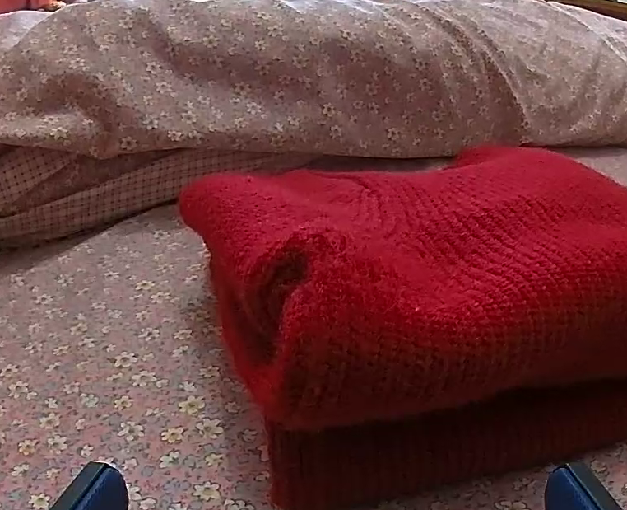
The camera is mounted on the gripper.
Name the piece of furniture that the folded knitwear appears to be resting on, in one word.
Bed
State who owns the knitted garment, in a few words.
Can't tell from the photo.
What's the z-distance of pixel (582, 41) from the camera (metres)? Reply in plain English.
Roughly 0.557m.
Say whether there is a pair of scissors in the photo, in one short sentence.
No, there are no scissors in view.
